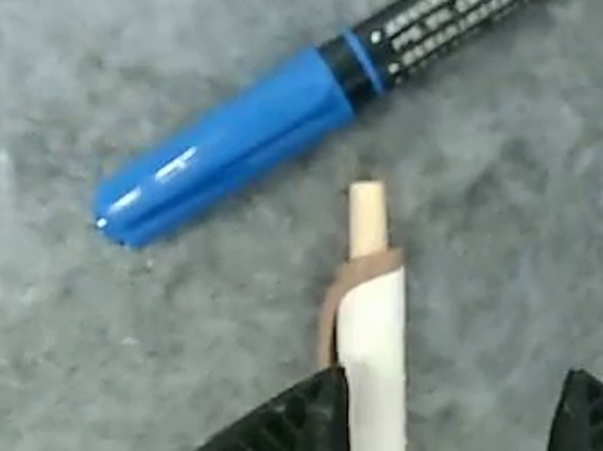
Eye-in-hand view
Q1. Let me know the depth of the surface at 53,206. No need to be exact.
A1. Roughly 13 cm.

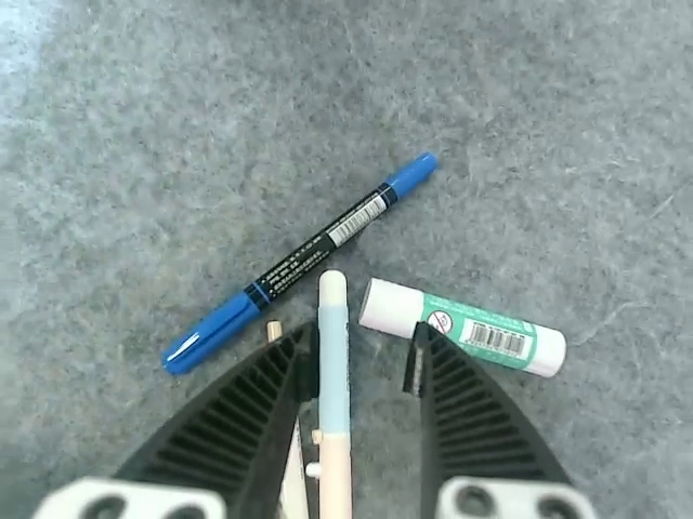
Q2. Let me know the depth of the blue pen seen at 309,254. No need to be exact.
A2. Roughly 20 cm.

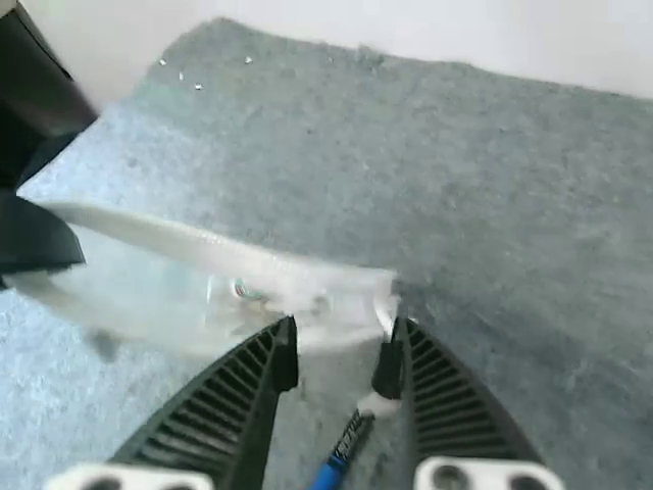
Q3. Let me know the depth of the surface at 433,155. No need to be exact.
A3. Roughly 38 cm.

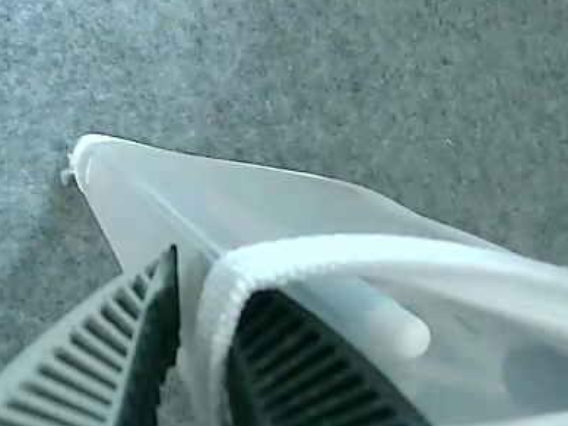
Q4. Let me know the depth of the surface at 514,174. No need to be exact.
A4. Roughly 40 cm.

